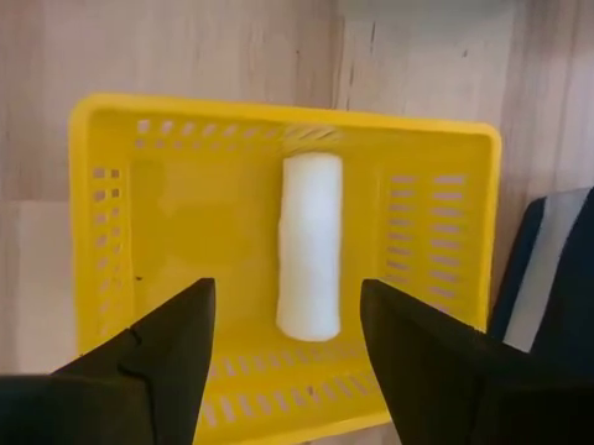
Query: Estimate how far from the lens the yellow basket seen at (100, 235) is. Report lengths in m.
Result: 0.113
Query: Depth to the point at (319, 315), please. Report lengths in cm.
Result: 17.3
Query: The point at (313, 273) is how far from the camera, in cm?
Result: 17.1
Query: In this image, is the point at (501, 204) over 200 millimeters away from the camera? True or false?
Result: true
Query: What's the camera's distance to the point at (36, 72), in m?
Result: 0.141
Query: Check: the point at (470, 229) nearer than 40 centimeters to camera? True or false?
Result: true
